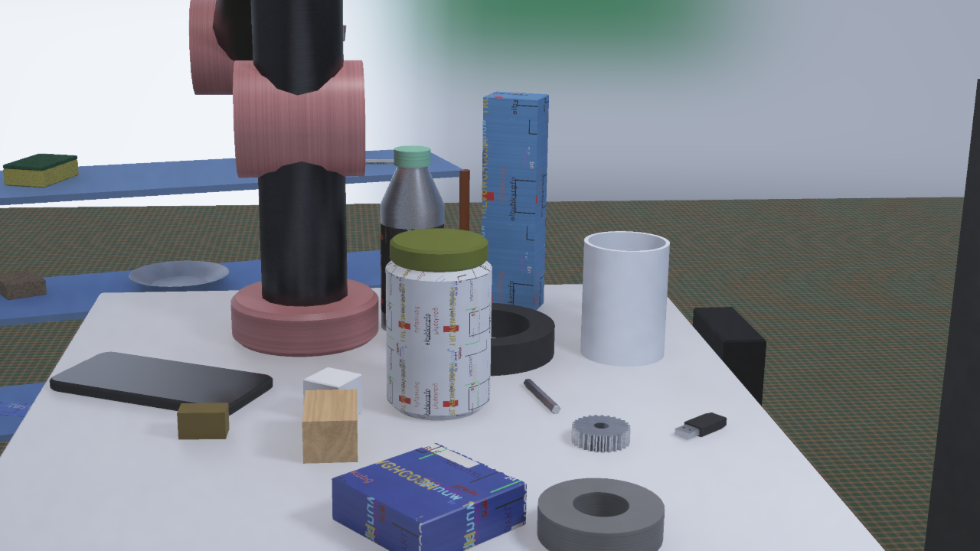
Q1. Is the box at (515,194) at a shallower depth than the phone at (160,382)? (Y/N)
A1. N

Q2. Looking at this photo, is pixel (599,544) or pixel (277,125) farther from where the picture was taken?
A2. pixel (277,125)

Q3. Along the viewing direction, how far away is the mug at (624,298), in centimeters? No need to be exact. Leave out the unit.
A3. 100

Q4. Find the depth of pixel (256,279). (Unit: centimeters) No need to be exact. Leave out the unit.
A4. 223

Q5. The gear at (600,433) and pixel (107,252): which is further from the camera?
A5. pixel (107,252)

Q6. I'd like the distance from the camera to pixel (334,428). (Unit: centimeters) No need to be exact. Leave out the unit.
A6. 83

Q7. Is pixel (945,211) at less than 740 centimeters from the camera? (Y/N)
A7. Y

